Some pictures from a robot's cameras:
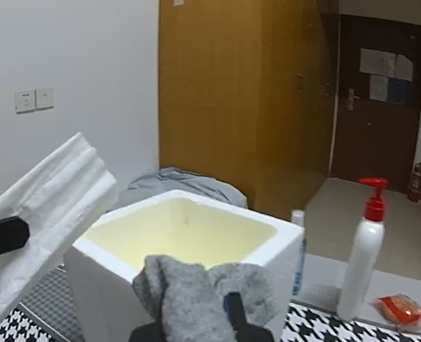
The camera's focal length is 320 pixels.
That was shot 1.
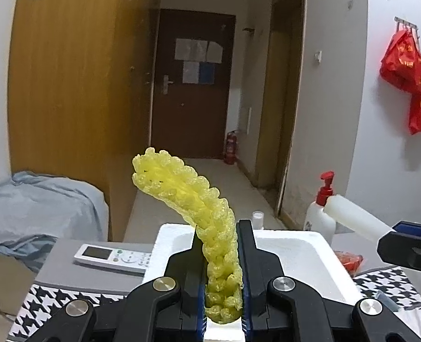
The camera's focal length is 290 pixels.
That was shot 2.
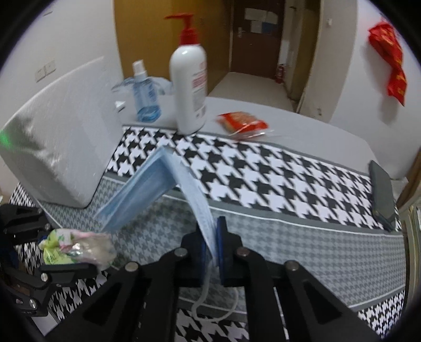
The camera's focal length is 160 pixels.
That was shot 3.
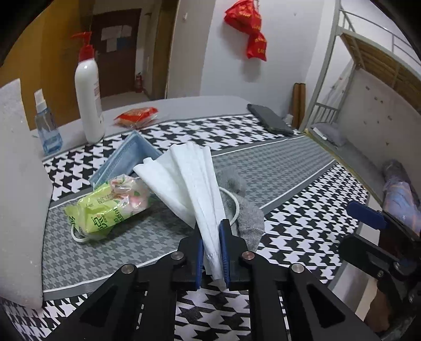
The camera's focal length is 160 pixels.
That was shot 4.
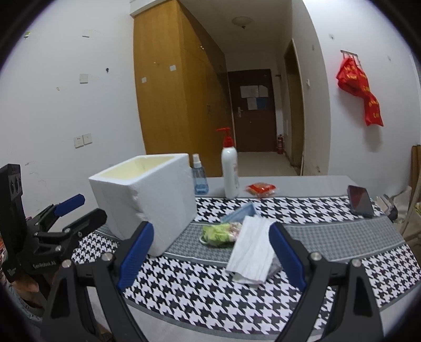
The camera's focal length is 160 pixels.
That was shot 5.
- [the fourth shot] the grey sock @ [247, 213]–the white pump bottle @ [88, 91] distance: 0.9 feet.
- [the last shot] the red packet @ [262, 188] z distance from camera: 1.5 feet.
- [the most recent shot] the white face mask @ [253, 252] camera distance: 0.8 feet.
